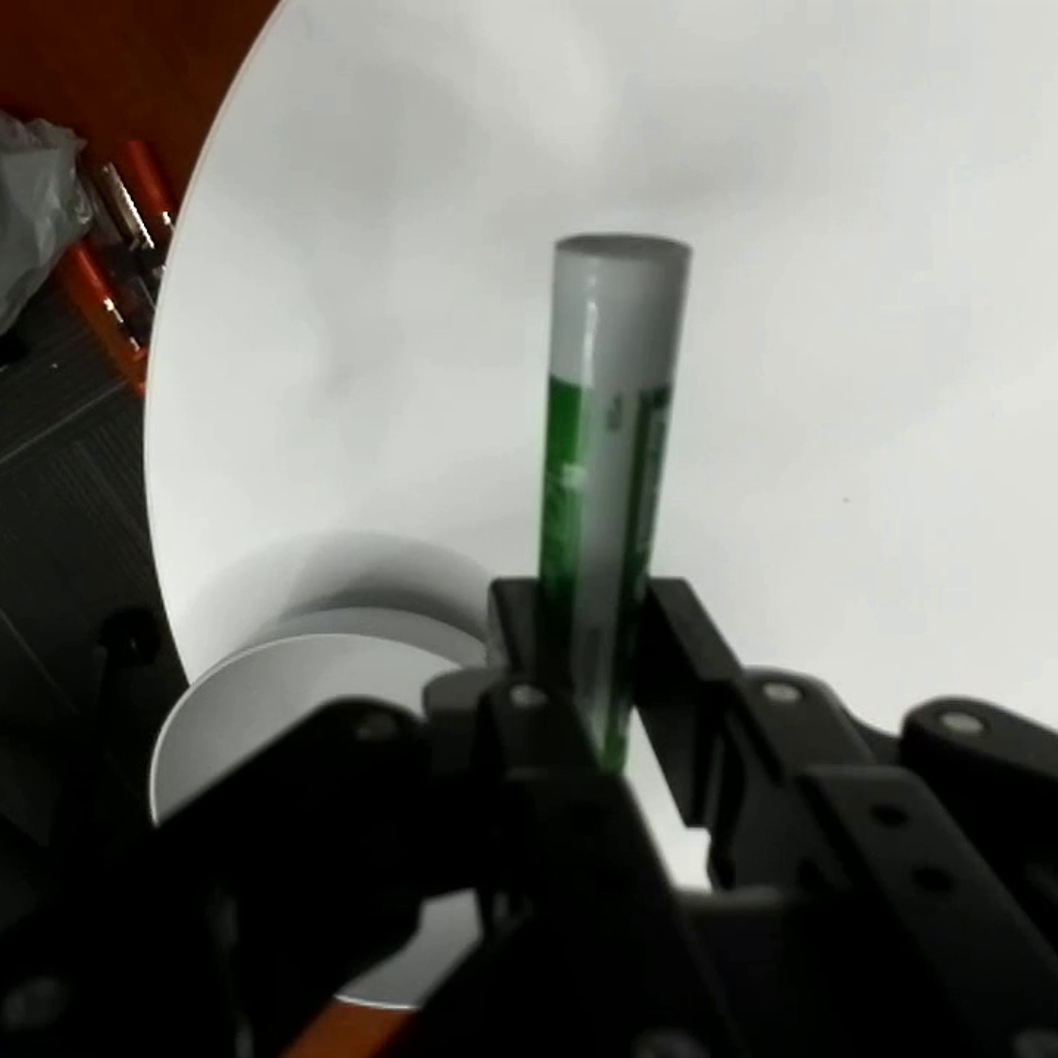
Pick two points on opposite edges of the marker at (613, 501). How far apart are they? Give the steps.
True span ≈ 1.6 cm
Edge pixels: (542, 494), (658, 506)
Span in the image = √((658 - 542)² + (506 - 494)²) = 117 px
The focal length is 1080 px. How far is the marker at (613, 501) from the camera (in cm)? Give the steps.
Distance from the camera = focal length × true span / span in the image = 1080 × 1.6 / 117 = 14.8 cm
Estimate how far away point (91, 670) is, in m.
1.450
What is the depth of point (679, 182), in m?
0.355
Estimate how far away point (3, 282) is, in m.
1.092
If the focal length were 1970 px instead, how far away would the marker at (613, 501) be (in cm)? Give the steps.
Distance from the camera = focal length × true span / span in the image = 1970 × 1.6 / 117 = 26.9 cm
